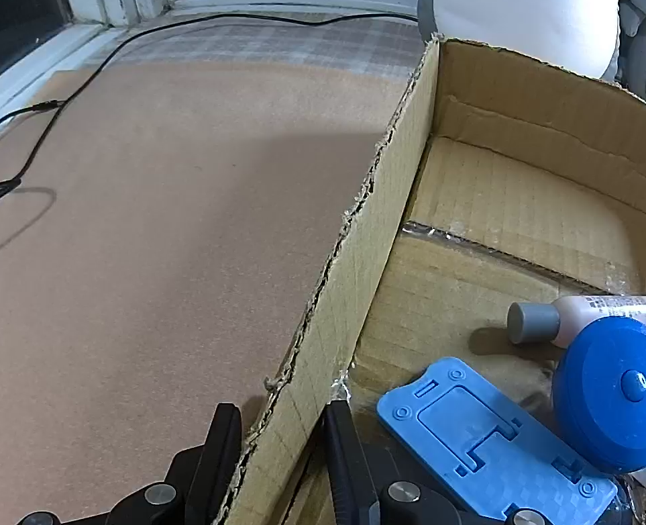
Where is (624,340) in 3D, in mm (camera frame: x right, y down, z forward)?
(97, 21, 103)

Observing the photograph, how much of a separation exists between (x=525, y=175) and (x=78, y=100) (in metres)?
0.330

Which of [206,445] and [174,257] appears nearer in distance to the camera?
[206,445]

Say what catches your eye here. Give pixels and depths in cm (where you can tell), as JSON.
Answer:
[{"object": "round blue-lidded container", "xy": [622, 393], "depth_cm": 9.4}, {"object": "light blue phone stand", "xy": [488, 447], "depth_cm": 10.4}, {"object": "grey cap", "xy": [532, 322], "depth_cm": 13.4}, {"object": "open cardboard box", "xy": [361, 239]}]

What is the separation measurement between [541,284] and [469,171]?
7.2cm

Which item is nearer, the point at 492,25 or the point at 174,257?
the point at 174,257

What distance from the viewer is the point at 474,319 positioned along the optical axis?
15.1cm

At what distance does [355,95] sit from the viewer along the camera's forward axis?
0.851ft

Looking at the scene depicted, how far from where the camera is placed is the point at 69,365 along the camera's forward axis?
141mm

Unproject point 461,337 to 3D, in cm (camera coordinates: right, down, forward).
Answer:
(5.2, 2.7, 14.6)

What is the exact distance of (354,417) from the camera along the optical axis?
0.419ft

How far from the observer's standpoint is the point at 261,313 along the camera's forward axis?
157 millimetres

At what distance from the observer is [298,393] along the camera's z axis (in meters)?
0.084

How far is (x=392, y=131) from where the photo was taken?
0.418 ft

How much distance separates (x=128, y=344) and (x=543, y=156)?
0.230 metres

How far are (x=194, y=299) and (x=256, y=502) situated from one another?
102 mm

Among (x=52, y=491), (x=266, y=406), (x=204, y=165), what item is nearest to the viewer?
(x=266, y=406)

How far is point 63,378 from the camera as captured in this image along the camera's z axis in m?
0.137
